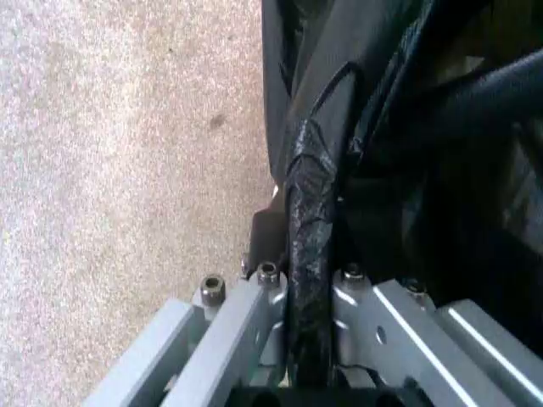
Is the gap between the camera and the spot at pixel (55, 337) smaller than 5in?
No

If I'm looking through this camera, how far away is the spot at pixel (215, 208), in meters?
0.338m

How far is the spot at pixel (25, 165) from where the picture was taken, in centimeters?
32.1cm

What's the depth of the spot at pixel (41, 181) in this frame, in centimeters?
32.2cm

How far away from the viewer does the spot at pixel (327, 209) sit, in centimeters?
9.3cm

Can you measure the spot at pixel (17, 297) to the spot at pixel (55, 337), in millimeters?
55mm

